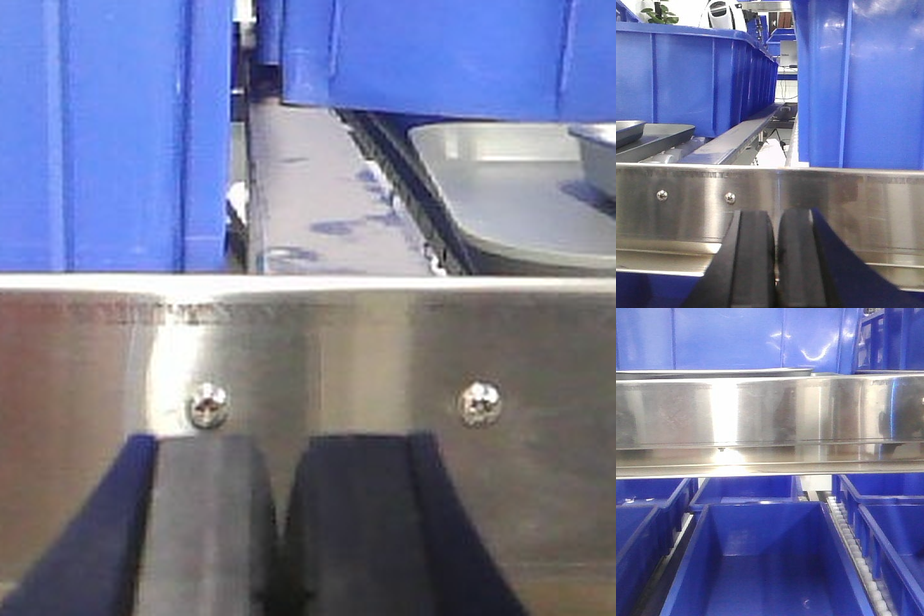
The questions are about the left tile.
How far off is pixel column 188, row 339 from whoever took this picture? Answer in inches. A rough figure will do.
10 in

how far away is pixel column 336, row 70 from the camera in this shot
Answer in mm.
519 mm

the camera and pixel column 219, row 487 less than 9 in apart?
yes

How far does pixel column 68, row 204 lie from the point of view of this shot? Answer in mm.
279 mm

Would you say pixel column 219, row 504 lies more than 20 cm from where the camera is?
no

